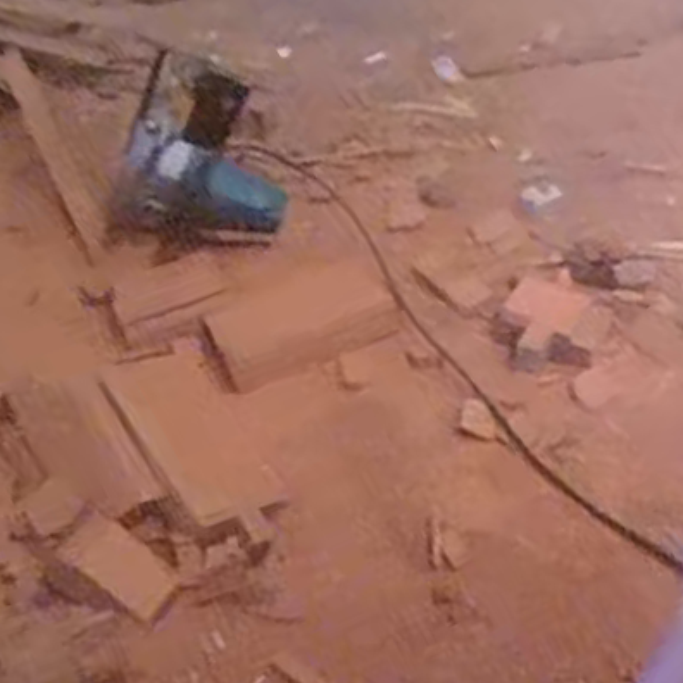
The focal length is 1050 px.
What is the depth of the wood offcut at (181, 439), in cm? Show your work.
Edge pixels: (144, 359), (240, 514)
True span ~ 20.8 cm
Span in the image = sqrt((240 - 144)**2 + (514 - 359)**2) = 182 px
Depth = focal length * true span / span in the image = 1050 * 20.8 / 182 = 120.0 cm
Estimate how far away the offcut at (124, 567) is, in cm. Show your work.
Edge pixels: (74, 528), (168, 602)
True span ~ 12.6 cm
Span in the image = sqrt((168 - 74)**2 + (602 - 528)**2) = 120 px
Depth = focal length * true span / span in the image = 1050 * 12.6 / 120 = 110.2 cm
